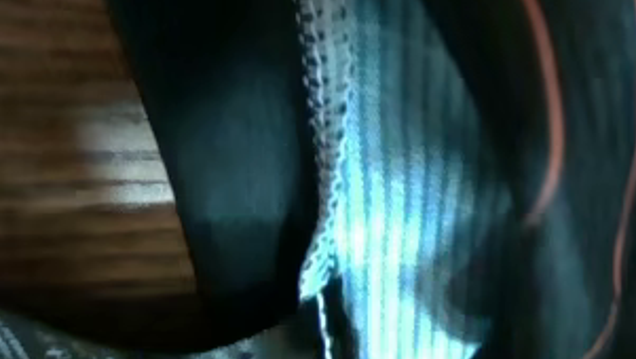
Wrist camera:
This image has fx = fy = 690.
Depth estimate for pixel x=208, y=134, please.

7.6 centimetres

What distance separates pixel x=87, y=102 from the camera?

7.4 centimetres

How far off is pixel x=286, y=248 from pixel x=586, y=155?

3.7 centimetres

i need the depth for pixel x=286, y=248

8.3 centimetres

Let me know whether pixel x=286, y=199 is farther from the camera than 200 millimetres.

no

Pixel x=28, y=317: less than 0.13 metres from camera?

yes

